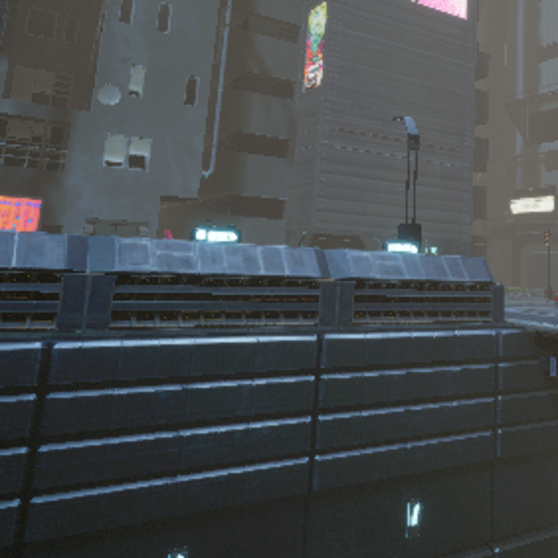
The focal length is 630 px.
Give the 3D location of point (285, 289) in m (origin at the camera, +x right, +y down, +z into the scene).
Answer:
(0.27, 0.17, 16.73)

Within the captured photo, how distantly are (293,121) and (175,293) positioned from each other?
58.1ft

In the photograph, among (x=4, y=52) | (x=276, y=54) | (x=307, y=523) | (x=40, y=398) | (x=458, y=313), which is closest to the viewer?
(x=40, y=398)

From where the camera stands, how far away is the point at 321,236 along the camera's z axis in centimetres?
2919

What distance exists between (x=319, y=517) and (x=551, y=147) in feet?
142

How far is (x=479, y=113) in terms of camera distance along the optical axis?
36.1 meters

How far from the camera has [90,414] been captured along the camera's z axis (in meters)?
14.7

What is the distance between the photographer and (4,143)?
25278 mm

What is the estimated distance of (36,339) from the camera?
14558 millimetres

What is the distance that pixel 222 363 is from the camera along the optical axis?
15679mm

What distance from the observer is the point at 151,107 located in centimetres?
2714

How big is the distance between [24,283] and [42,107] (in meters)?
13.5

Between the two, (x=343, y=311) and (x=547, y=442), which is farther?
(x=547, y=442)

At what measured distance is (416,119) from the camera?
1209 inches

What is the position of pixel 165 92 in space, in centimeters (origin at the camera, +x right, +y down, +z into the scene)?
(-475, -802, 2729)

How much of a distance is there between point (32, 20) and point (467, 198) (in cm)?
2241

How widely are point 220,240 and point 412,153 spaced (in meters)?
16.3

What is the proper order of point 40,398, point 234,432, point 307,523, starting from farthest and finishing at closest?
1. point 307,523
2. point 234,432
3. point 40,398

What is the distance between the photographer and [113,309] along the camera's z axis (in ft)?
49.6

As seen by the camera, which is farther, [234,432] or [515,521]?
[515,521]

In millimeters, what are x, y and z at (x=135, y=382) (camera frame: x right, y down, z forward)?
(-2862, 1999, 15173)

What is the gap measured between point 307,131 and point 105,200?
932 centimetres

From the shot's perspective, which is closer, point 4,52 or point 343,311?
point 343,311
